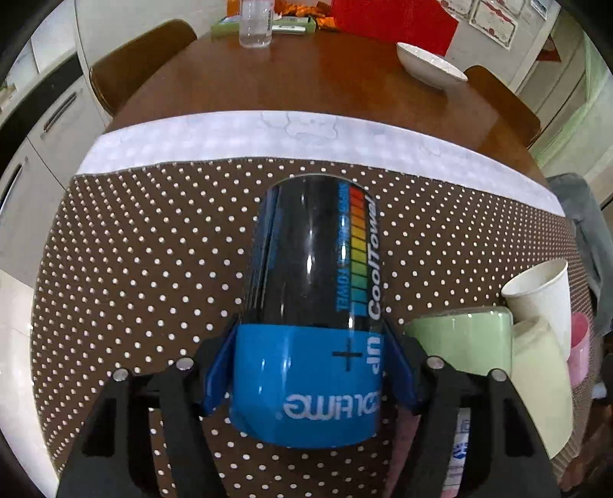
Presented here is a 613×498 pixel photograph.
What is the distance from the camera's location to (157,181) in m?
0.161

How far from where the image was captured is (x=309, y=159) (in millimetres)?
187

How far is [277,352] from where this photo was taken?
0.073 m

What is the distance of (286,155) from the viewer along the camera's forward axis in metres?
0.185

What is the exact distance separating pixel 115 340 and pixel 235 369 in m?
0.102

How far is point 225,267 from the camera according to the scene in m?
0.141

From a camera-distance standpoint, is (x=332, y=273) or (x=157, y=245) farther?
(x=157, y=245)

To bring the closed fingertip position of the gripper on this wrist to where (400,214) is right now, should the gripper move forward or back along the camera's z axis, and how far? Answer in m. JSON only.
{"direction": "forward", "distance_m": 0.047}

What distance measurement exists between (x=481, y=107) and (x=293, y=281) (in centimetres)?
63.0

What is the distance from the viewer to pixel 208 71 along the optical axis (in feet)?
0.833

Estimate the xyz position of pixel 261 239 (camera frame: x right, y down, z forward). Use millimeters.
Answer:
(-19, -7, 98)

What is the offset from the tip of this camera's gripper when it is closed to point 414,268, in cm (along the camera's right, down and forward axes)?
(7.7, -2.6, 2.8)

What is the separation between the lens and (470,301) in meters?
0.155

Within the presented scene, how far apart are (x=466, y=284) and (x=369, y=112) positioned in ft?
0.707

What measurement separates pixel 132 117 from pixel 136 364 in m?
0.285

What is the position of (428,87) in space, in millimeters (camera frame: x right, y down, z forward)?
(236, -330, 329)

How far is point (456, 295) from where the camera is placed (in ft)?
0.508

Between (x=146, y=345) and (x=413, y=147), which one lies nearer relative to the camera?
(x=146, y=345)

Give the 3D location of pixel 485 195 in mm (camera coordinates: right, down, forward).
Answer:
(208, -71, 211)

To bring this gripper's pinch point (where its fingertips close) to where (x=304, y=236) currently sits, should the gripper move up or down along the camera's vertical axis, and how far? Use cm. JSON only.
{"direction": "up", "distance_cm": 4.2}

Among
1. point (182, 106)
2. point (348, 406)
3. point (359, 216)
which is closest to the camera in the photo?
point (348, 406)

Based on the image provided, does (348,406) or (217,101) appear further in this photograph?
(217,101)

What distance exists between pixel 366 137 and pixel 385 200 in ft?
0.266

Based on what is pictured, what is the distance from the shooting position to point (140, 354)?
0.110 m

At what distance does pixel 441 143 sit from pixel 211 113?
270 millimetres

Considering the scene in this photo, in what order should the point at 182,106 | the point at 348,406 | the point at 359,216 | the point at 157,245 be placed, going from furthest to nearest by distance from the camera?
the point at 182,106 → the point at 157,245 → the point at 359,216 → the point at 348,406

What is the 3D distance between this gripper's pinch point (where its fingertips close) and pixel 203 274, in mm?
69
